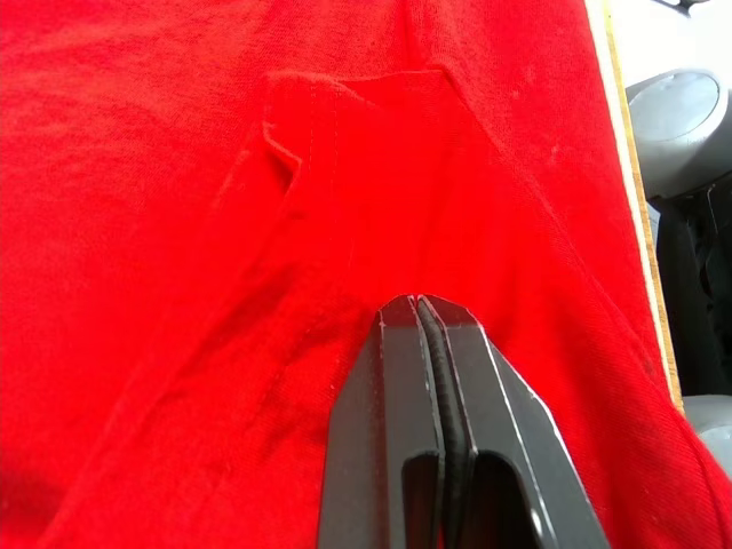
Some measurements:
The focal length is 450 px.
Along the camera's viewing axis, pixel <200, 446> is 0.081 m out.
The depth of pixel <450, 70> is 0.122 m.
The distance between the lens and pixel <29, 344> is 0.094 m.
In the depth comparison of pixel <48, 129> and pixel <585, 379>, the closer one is pixel <585, 379>.
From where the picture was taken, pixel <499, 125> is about 0.120 m away.
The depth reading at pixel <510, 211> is 0.106 m.
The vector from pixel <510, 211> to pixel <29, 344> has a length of 0.110 m.
